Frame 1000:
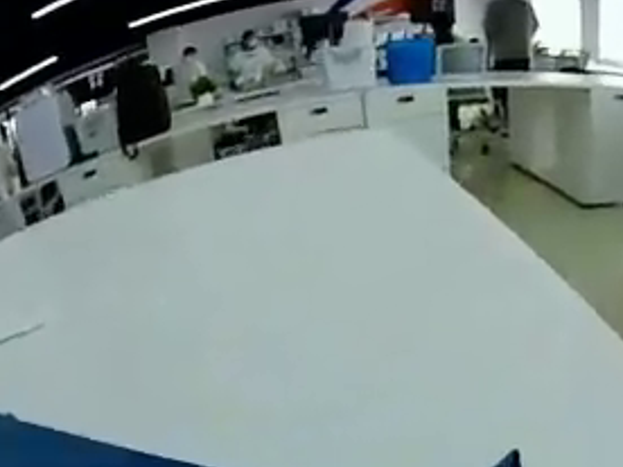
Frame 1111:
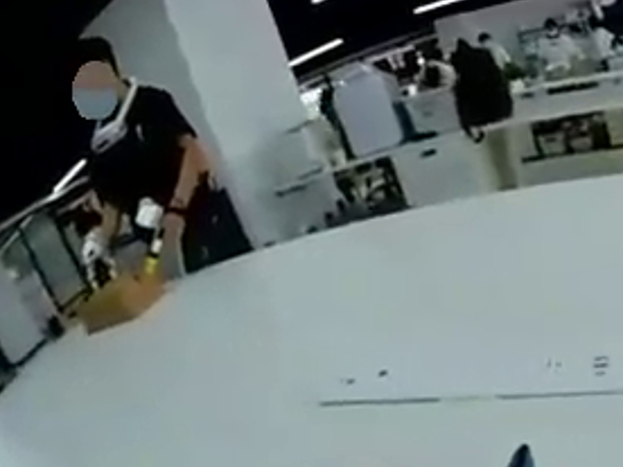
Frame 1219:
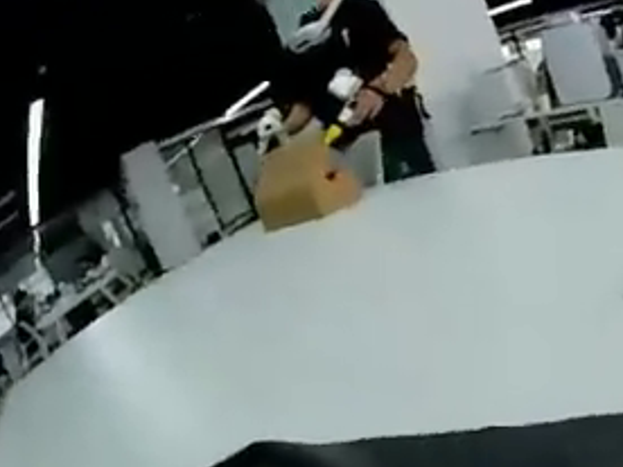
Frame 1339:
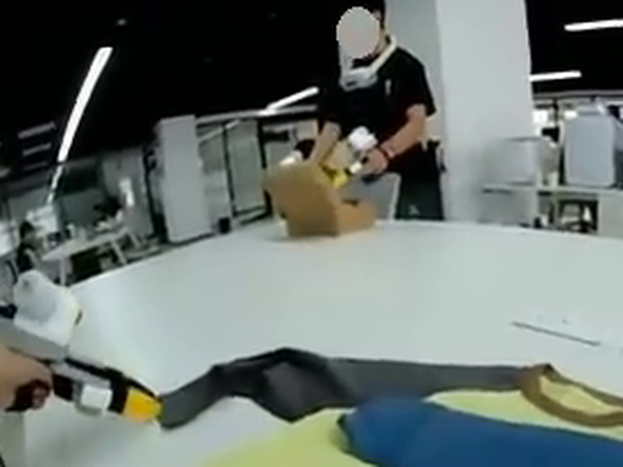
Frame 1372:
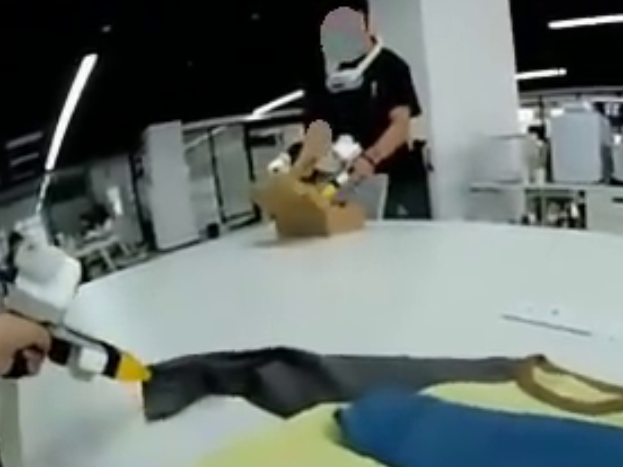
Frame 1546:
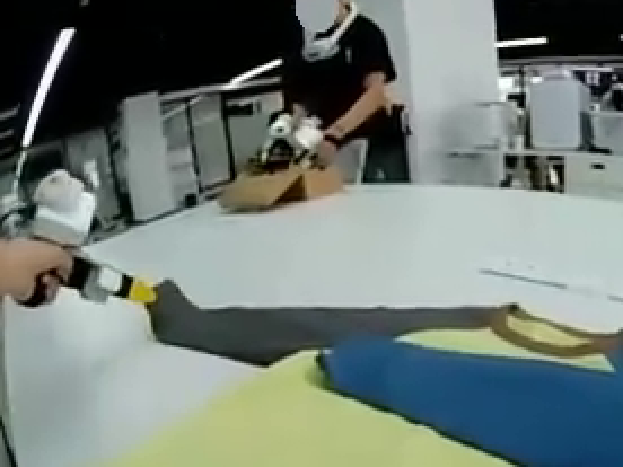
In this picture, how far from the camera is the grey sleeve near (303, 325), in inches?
20.0 inches

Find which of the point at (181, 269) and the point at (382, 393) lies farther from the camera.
the point at (181, 269)

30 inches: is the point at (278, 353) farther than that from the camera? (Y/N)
N

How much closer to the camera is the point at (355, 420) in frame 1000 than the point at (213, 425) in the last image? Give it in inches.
5.0 inches

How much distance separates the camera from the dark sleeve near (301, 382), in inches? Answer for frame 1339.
18.9 inches

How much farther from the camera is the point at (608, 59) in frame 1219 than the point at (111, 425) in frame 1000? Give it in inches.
62.2 inches

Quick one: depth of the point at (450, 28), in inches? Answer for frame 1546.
122.9 inches

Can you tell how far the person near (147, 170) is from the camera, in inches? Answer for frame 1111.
58.9 inches

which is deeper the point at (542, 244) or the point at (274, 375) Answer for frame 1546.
the point at (542, 244)

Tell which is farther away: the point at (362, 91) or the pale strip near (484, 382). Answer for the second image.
the point at (362, 91)

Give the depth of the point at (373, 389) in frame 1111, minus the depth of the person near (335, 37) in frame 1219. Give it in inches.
-36.9 inches

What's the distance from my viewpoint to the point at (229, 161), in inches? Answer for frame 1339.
239.8 inches

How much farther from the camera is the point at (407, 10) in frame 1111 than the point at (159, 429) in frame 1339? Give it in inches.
202.8 inches

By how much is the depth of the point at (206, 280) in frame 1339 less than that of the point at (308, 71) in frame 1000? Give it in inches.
169.4 inches

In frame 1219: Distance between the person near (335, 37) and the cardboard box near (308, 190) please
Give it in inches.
21.5 inches

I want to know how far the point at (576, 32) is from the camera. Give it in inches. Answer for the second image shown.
177.4 inches

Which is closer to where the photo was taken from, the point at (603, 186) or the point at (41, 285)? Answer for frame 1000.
the point at (41, 285)

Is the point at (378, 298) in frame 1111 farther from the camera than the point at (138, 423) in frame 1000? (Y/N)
Y

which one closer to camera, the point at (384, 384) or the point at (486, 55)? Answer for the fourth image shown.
the point at (384, 384)

